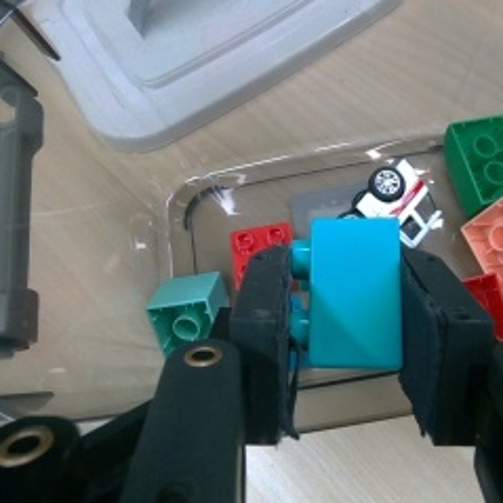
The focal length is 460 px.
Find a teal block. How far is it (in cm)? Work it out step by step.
Location: (356, 287)
Edges: (351, 219), (351, 367)
Size in the image = 367 - 219 = 148 px
Physical size ≈ 3.1 cm
Depth = focal length · physical size / size in the image = 460 · 3.1 / 148 = 9.6 cm
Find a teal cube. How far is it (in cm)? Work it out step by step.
Location: (186, 314)
Edges: (151, 325), (225, 294)
Size in the image = √((225 - 151)² + (325 - 294)²) = 80 px
Physical size ≈ 3.8 cm
Depth = focal length · physical size / size in the image = 460 · 3.8 / 80 = 21.9 cm
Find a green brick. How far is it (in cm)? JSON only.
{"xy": [487, 158], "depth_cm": 23.6}
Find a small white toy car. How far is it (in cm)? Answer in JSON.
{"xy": [398, 190], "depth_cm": 21.3}
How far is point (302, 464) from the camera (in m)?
0.222
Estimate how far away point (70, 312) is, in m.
0.256
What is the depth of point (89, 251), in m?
0.266
